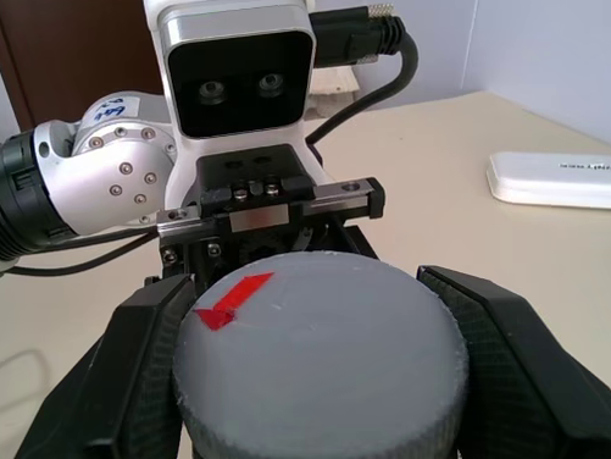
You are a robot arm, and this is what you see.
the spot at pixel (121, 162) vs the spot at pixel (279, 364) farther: The spot at pixel (121, 162)
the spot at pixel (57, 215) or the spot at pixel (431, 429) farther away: The spot at pixel (57, 215)
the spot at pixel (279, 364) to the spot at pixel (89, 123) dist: 20.2 cm
